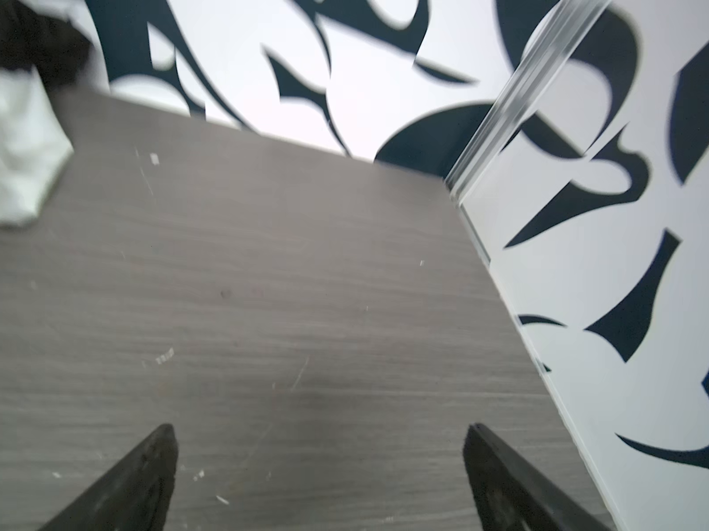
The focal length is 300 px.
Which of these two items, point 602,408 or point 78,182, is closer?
point 78,182

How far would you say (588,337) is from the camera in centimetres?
34.4

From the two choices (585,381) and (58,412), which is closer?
(58,412)

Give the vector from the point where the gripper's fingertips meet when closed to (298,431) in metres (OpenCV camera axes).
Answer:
(-0.028, 0.051, 0.100)

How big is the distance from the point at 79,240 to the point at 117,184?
70mm

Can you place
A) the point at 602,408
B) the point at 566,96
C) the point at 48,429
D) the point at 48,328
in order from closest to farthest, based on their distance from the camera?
the point at 48,429
the point at 48,328
the point at 602,408
the point at 566,96

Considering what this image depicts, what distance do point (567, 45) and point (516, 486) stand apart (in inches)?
19.89

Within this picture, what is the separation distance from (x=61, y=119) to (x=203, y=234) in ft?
0.671

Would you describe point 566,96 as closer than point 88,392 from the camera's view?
No

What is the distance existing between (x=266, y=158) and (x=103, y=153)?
0.170m

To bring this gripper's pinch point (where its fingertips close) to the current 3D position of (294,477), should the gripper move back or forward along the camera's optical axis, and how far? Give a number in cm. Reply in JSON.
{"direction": "forward", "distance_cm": 8.4}

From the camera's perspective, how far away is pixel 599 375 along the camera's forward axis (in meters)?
0.330

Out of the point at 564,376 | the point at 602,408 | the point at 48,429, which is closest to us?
the point at 48,429

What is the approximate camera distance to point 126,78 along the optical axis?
14.32 inches

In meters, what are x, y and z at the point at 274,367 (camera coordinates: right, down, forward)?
(-0.060, 0.070, 0.214)

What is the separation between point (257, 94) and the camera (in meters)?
0.406

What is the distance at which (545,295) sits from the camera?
15.56 inches

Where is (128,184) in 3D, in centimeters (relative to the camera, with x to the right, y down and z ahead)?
(-21.7, -7.3, 26.5)

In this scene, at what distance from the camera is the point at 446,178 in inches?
21.64

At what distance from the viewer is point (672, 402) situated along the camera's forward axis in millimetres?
279

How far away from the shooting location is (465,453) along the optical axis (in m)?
0.095

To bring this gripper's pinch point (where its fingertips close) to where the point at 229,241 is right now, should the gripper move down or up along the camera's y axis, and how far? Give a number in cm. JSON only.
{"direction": "up", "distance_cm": 7.3}

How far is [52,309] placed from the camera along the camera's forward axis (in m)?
0.179

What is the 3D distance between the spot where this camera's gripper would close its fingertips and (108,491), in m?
0.055

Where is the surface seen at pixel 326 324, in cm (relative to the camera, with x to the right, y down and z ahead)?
(-2.6, 4.7, 25.4)

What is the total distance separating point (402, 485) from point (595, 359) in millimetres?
259

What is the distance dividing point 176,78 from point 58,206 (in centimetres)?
24.0
